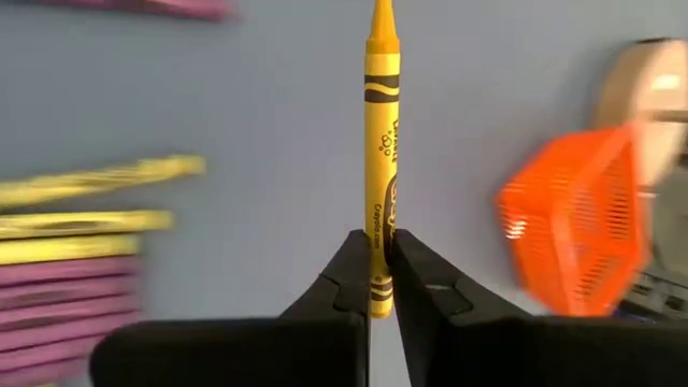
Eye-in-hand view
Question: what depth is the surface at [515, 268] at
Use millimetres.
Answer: Roughly 318 mm.

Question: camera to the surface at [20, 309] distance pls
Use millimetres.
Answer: Roughly 131 mm.

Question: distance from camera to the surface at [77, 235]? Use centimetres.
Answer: Roughly 13.6 cm.

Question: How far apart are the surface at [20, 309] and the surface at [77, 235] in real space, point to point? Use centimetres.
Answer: Roughly 3.3 cm.

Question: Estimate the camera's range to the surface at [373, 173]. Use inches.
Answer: Roughly 3.7 in.

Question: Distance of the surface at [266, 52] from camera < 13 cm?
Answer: Nope.

